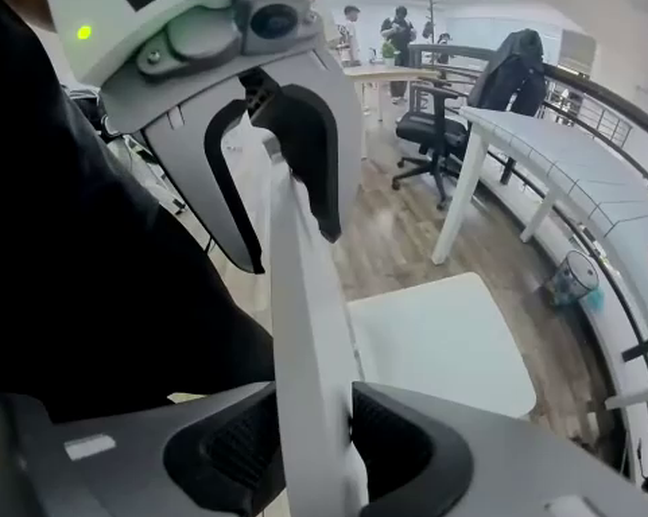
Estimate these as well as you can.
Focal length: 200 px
distance from camera to point (482, 368) (m): 0.347
distance from camera to point (381, 131) (m): 2.314
distance from camera to point (468, 238) (m): 1.099
distance from camera to point (408, 194) (m): 1.431
